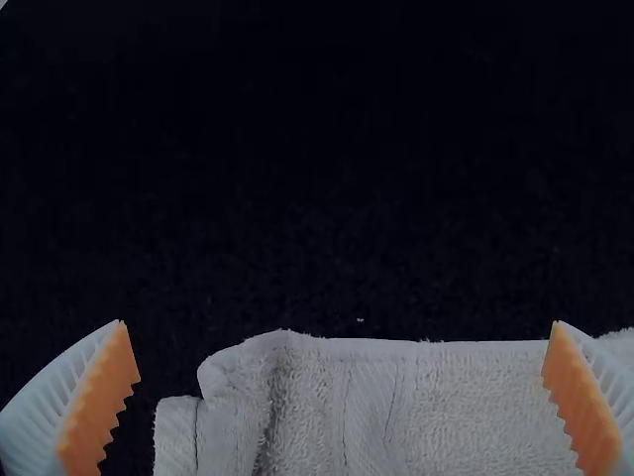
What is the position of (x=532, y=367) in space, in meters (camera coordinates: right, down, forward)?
(0.062, 0.040, 0.169)

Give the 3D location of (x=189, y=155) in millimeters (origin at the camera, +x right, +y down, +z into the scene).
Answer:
(-73, -43, 244)

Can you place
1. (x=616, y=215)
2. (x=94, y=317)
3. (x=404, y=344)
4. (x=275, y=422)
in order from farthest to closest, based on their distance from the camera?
(x=616, y=215)
(x=94, y=317)
(x=404, y=344)
(x=275, y=422)

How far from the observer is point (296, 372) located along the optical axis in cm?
16.3

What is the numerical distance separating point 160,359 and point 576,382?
149mm

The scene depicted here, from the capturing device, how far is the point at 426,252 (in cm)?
21.4

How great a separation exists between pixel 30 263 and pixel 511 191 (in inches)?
8.77

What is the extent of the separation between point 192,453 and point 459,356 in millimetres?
90

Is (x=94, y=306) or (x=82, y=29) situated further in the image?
(x=82, y=29)

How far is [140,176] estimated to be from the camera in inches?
9.39

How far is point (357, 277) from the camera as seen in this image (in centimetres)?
20.9

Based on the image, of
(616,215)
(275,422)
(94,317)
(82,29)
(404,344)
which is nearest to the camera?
(275,422)

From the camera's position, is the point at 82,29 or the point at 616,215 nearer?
the point at 616,215

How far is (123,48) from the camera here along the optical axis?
0.970 feet

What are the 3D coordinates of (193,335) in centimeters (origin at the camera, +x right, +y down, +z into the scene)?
(-5.7, 3.3, 19.6)

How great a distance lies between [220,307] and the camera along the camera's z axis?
20.3cm

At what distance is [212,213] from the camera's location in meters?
0.226

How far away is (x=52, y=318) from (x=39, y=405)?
0.440 ft

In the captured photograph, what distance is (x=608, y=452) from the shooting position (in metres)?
0.082

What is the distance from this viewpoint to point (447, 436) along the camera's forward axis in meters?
0.159

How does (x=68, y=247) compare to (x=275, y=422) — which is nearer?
(x=275, y=422)

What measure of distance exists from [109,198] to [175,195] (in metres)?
0.035

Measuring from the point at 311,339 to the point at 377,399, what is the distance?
0.094ft
